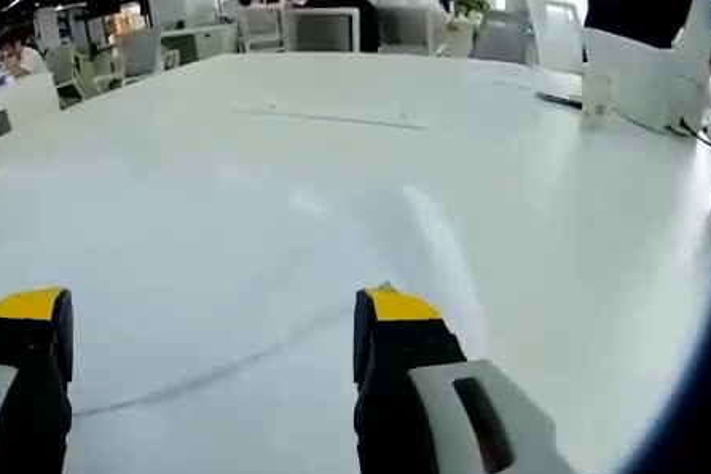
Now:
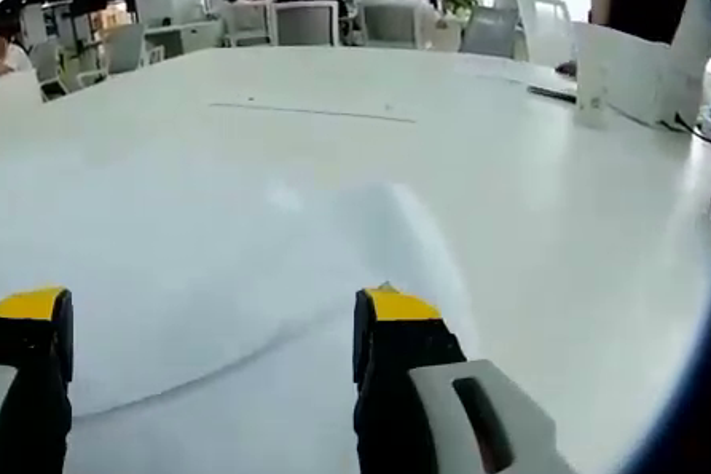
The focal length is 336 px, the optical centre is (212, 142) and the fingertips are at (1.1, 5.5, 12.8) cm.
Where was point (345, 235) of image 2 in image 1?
[361, 237]
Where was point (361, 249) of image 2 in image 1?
[377, 252]
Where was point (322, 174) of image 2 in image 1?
[340, 179]
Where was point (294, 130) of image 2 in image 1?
[312, 136]
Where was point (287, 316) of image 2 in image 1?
[297, 319]
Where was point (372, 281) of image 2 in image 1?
[375, 282]
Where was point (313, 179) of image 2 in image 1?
[331, 184]
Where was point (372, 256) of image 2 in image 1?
[388, 257]
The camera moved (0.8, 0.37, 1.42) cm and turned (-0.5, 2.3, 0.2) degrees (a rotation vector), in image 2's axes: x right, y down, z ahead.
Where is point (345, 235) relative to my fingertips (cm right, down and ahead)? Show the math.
Same point in image 1: (361, 237)
Lens distortion: too large to triangulate
Depth by eye ~ 19.5 cm
Right of the camera ~ 8.4 cm
Down from the camera ~ 5.9 cm
Offset = (right, down, depth) - fingertips = (8.4, 5.9, 19.5) - (1.1, 5.5, 12.8) = (7.3, 0.4, 6.7) cm
If I closed now, would that point be between the fingertips? no
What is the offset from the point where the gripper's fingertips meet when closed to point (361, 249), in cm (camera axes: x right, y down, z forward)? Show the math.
Same point in image 1: (377, 252)
Lens distortion: too large to triangulate
Depth by eye ~ 18.0 cm
Right of the camera ~ 8.9 cm
Down from the camera ~ 6.4 cm
Offset = (right, down, depth) - fingertips = (8.9, 6.4, 18.0) - (1.1, 5.5, 12.8) = (7.8, 0.9, 5.2) cm
If I closed now, would that point be between the fingertips? no
